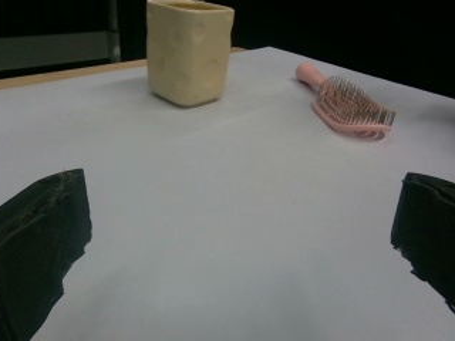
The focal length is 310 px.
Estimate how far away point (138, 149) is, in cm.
29.1
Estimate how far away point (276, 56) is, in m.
0.655
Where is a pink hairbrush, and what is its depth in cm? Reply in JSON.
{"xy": [350, 112], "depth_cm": 37.9}
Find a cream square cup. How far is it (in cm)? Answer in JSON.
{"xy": [189, 24], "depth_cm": 32.2}
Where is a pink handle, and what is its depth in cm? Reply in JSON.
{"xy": [309, 74], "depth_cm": 48.5}
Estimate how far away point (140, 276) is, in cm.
17.7
